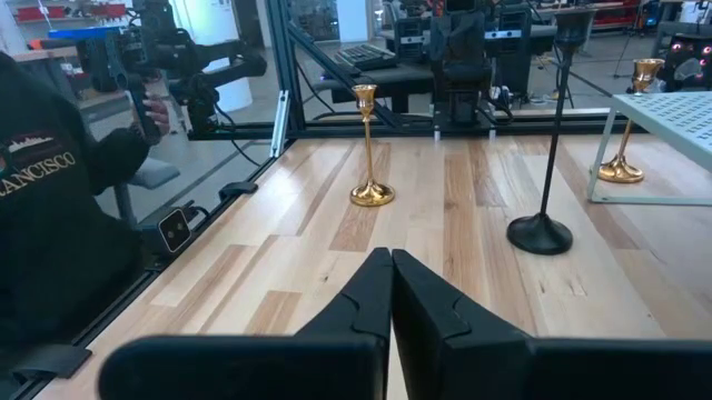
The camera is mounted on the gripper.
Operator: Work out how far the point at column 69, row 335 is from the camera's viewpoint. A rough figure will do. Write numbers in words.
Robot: fourteen inches
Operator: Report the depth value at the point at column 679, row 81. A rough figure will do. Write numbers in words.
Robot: one hundred ten inches
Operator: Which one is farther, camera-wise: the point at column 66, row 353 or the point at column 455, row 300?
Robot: the point at column 66, row 353
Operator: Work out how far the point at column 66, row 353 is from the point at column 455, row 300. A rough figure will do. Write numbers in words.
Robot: fifteen inches
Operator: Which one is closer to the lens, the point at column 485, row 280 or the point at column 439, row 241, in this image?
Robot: the point at column 485, row 280
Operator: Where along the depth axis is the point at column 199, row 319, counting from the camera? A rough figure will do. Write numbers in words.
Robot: fourteen inches
